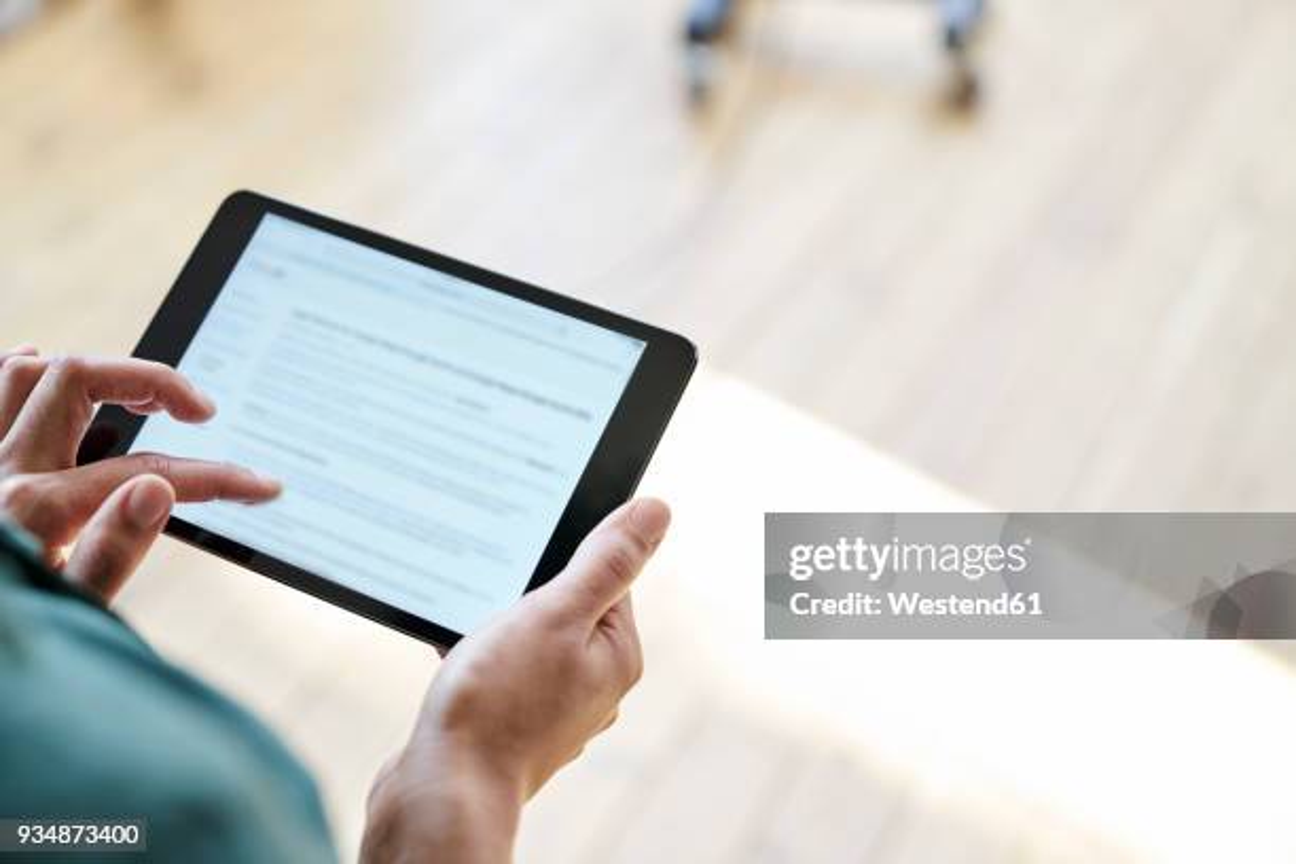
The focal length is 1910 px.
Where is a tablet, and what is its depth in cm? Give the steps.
Position in the image: (399, 414)
Edges: (136, 350), (640, 473)
Apparent size = √((640 − 136)² + (473 − 350)²) = 519 px
Real size ≈ 18.3 cm
Distance from the camera = focal length × real size / apparent size = 1910 × 18.3 / 519 = 67.3 cm
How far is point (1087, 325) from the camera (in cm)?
101.3
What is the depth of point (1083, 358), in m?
0.999
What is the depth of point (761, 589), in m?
0.915
